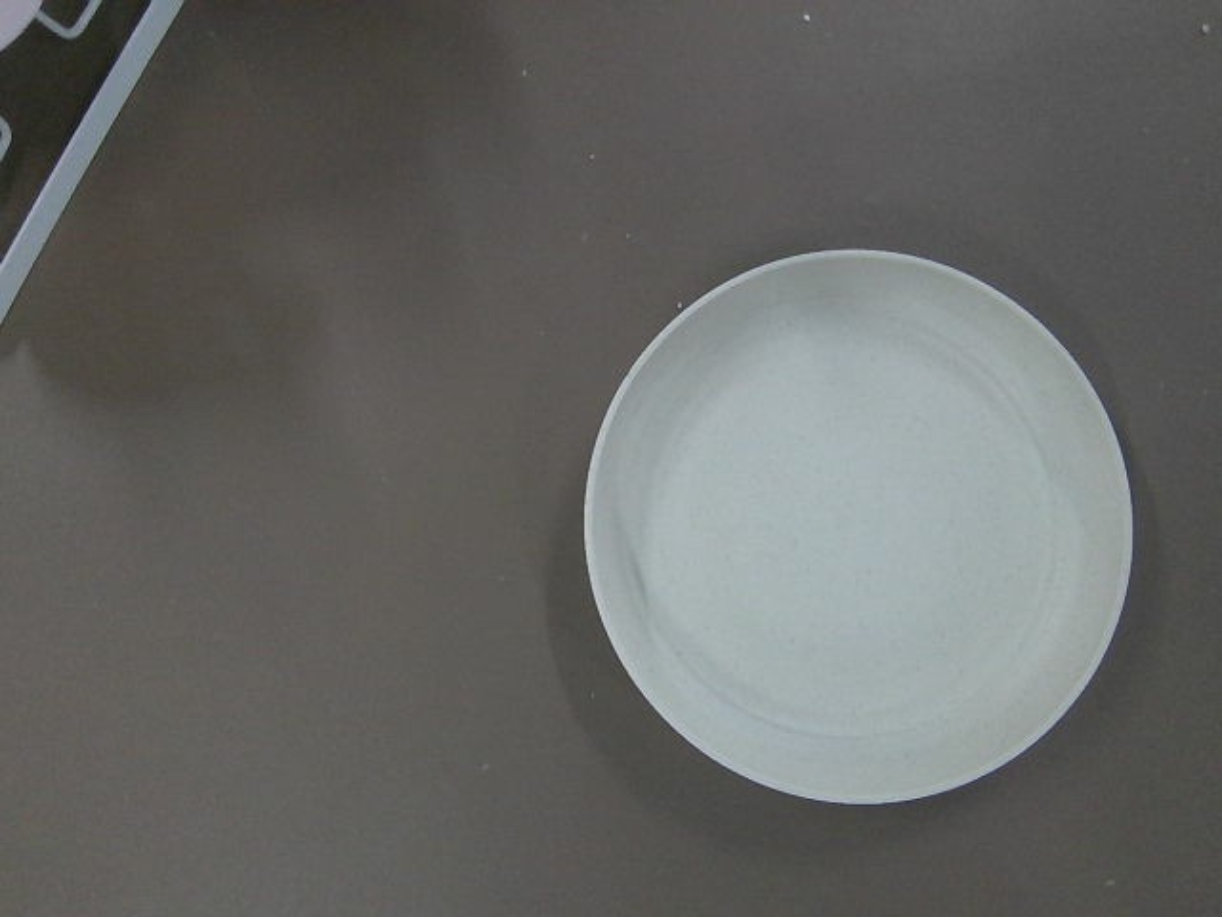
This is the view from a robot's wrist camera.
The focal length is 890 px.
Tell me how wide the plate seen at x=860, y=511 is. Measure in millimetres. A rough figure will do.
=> 207mm
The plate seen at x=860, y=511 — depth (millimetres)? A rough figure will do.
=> 348mm
